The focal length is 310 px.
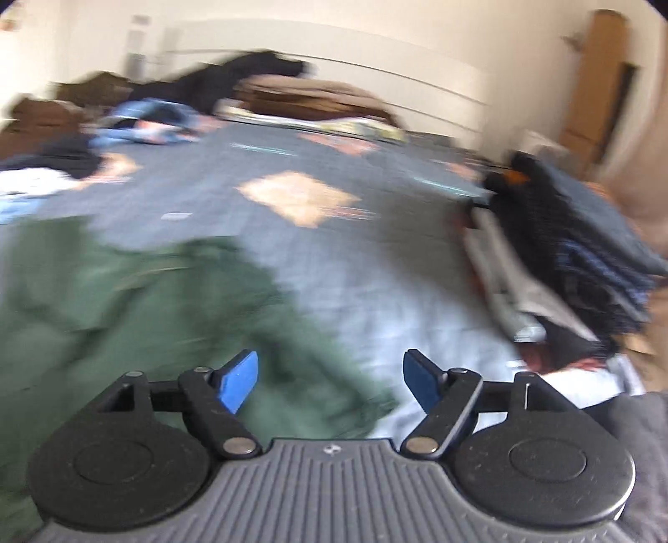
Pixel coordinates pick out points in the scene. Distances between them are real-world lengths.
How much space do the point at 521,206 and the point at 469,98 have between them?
1.246 meters

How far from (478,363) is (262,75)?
3.936ft

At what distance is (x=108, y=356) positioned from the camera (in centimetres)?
23.0

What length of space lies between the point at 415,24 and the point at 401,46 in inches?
6.48

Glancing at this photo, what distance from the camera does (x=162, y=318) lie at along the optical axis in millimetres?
291

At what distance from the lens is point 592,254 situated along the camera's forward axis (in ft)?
0.958

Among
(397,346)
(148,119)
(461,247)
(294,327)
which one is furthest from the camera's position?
(148,119)

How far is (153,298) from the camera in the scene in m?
0.301

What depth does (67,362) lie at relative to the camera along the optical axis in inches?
8.45

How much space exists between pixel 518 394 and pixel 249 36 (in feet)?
5.710

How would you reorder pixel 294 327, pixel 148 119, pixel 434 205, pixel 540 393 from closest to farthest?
pixel 540 393 < pixel 294 327 < pixel 434 205 < pixel 148 119

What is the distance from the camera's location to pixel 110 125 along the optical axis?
76.0cm

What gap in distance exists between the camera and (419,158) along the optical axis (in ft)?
3.388

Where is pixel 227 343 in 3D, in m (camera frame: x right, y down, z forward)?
(-0.099, 0.059, 0.284)

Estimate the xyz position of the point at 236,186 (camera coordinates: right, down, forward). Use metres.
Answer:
(-0.192, -0.195, 0.594)

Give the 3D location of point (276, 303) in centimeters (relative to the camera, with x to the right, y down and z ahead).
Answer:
(-5.8, 2.2, 33.5)

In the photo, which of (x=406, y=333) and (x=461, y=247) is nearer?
(x=406, y=333)

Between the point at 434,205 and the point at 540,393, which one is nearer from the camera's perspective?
the point at 540,393

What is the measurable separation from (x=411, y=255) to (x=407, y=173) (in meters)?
0.463

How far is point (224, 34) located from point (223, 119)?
2.197 feet

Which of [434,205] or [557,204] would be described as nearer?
[557,204]

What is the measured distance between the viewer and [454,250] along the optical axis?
53.5cm

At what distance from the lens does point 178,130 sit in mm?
771
